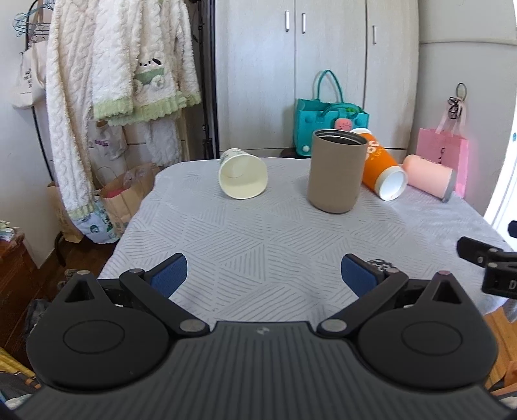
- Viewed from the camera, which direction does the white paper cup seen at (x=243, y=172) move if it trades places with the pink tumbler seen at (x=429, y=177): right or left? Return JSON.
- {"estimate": "right"}
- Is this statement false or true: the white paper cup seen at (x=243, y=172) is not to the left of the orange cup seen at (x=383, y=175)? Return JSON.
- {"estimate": "false"}
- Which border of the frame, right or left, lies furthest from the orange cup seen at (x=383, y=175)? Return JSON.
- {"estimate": "left"}
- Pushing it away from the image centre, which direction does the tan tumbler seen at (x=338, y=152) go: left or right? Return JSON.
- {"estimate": "right"}
